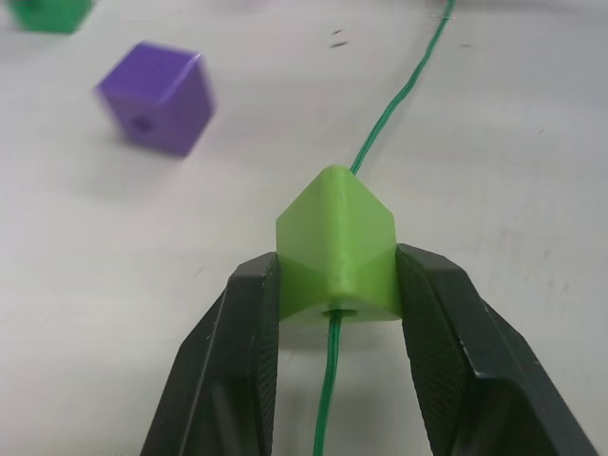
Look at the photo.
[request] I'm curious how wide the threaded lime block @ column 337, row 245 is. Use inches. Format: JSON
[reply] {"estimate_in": 1.2}
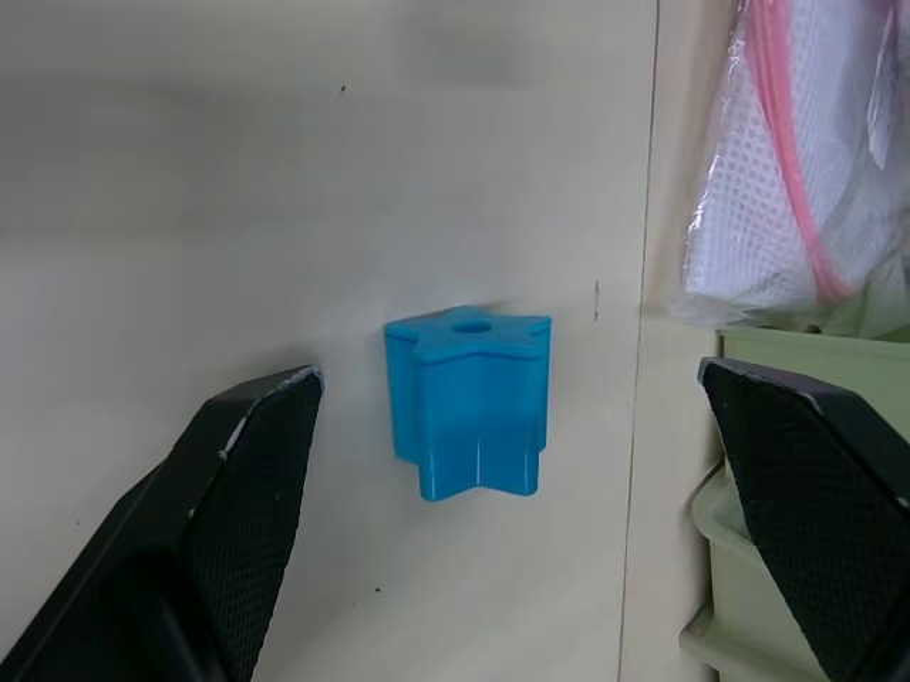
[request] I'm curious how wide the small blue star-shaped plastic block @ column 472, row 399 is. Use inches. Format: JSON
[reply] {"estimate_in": 1.3}
